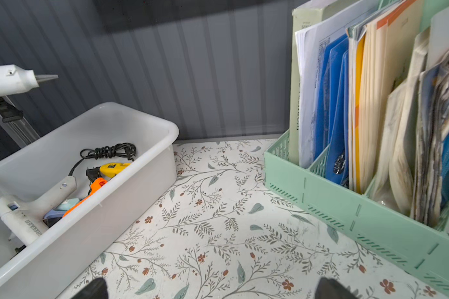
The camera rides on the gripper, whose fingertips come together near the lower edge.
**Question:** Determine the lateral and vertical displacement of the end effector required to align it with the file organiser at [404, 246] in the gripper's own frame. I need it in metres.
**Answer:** right: 0.241m, down: 0.125m

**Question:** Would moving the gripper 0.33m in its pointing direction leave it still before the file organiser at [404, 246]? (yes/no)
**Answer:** no

